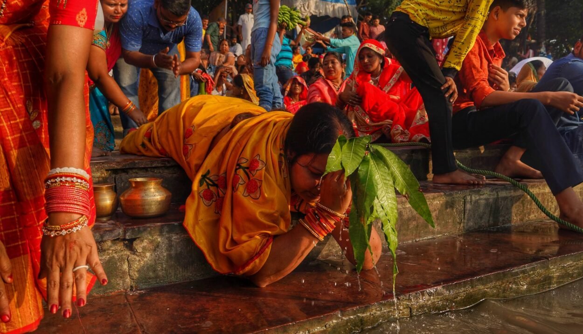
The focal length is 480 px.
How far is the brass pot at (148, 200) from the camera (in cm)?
267.6
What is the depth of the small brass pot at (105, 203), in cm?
263.7
